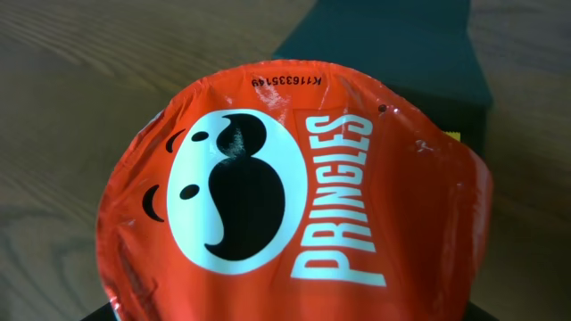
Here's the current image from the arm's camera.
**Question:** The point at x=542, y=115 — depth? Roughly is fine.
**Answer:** 32 centimetres

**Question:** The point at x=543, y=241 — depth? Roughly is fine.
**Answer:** 28 centimetres

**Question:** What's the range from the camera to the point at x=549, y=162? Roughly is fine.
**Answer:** 30 centimetres

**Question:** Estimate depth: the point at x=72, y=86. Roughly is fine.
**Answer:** 39 centimetres

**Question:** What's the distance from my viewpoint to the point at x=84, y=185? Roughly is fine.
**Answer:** 34 centimetres

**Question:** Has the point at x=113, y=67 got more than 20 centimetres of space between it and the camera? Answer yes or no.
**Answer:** Yes

